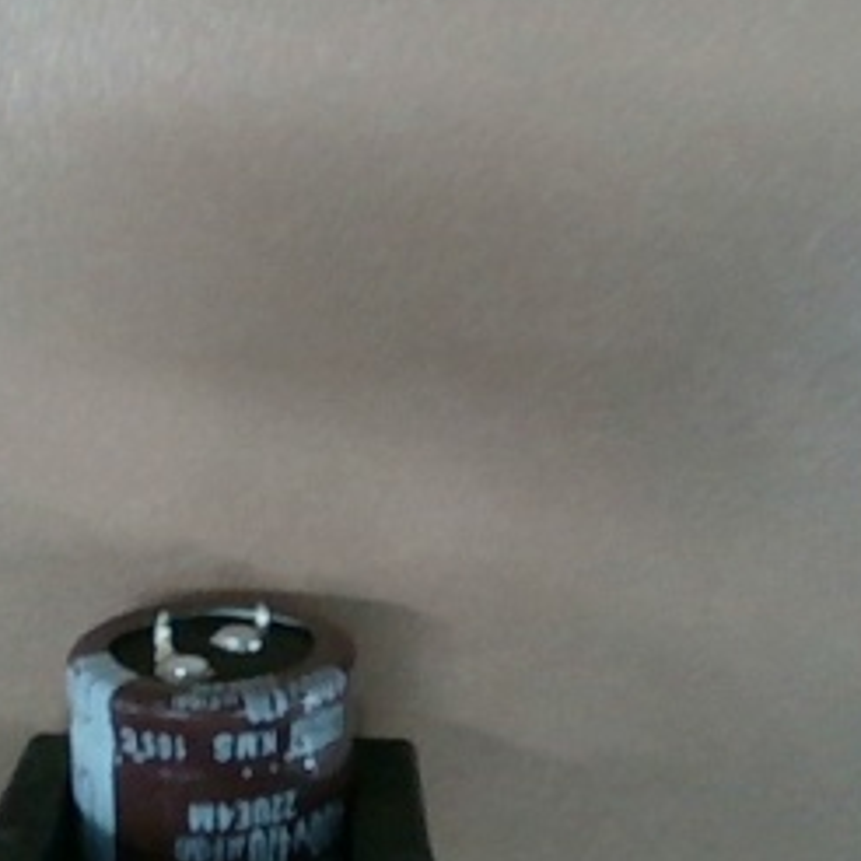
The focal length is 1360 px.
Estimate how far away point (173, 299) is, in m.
0.16
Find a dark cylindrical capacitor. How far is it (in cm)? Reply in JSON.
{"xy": [208, 701], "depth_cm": 13.0}
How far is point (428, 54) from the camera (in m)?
0.15
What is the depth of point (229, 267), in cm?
15.6
